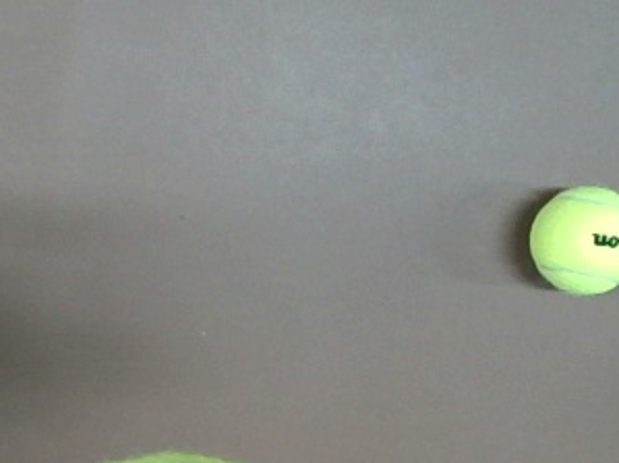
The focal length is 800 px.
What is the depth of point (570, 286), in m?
0.500
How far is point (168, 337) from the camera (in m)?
0.531
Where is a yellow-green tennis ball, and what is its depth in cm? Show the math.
Position in the image: (586, 238)
Endpoints: (588, 187), (588, 294)
Size in pixels = 294 - 187 = 107 px
True size ≈ 6.7 cm
Distance = focal length * true size / size in pixels = 800 * 6.7 / 107 = 50.1 cm
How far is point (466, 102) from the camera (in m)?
0.519
